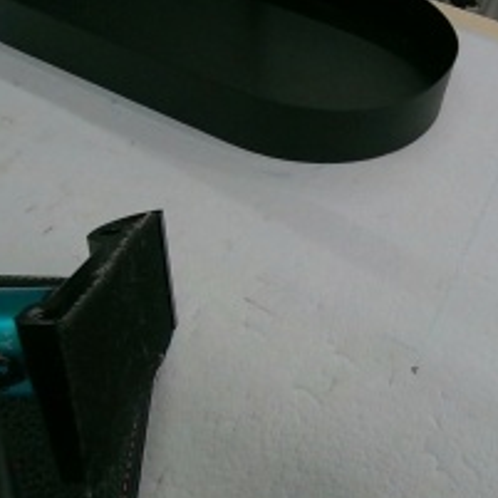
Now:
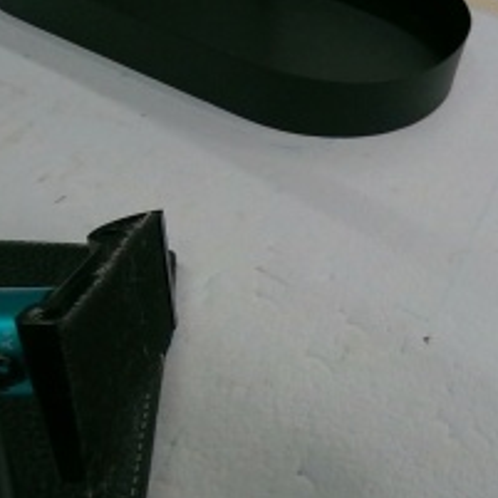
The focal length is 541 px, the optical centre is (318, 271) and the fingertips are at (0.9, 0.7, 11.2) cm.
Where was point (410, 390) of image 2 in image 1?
[397, 422]
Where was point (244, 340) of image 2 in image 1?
[231, 373]
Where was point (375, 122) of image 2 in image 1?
[364, 147]
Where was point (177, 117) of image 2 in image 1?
[166, 144]
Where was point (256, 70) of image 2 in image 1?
[245, 98]
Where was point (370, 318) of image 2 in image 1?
[358, 348]
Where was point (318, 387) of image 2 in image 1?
[305, 421]
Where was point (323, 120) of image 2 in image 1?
[312, 146]
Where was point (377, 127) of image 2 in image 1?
[366, 152]
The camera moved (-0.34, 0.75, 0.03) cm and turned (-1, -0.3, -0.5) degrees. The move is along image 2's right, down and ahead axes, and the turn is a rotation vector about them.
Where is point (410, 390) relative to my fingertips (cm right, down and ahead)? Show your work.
In image 1: (397, 422)
Lens distortion: small
With the camera's turn undone = (397, 422) rotated by (1, 0.3, 0.5) degrees = (398, 413)
Shift in y = 413 - 390 = 23 px
Pixels from centre = 413 - 271 = 142 px
Depth = (focal length * move down - pixels from centre * move ahead) / shift = (541 * 0.75 - 142 * 0.03) / 23 = (405.75 - 4.26) / 23 = 401.49 / 23 = 17.5 cm
Right of the camera = (x - centre x) * depth / focal length = (410 - 318) * 17.5 / 541 = 3.0 cm
Down from the camera = (y - centre y) * depth / focal length = (390 - 271) * 17.5 / 541 = 3.8 cm
From the fingertips = (right, down, depth) - fingertips = (3.0, 3.8, 17.5) - (0.9, 0.7, 11.2) = (2.1, 3.1, 6.3) cm
Between the fingers? no
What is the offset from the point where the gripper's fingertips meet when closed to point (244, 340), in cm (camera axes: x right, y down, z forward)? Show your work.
In image 1: (231, 373)
Lens distortion: small
With the camera's turn undone = (231, 373) rotated by (1, 0.3, 0.5) degrees = (233, 362)
Shift in y = 362 - 340 = 22 px
Pixels from centre = 362 - 271 = 91 px
Depth = (focal length * move down - pixels from centre * move ahead) / shift = (541 * 0.75 - 91 * 0.03) / 22 = (405.75 - 2.73) / 22 = 403.02 / 22 = 18.3 cm
Right of the camera = (x - centre x) * depth / focal length = (244 - 318) * 18.3 / 541 = -2.5 cm
Down from the camera = (y - centre y) * depth / focal length = (340 - 271) * 18.3 / 541 = 2.3 cm
From the fingertips = (right, down, depth) - fingertips = (-2.5, 2.3, 18.3) - (0.9, 0.7, 11.2) = (-3.4, 1.6, 7.1) cm
Between the fingers? no
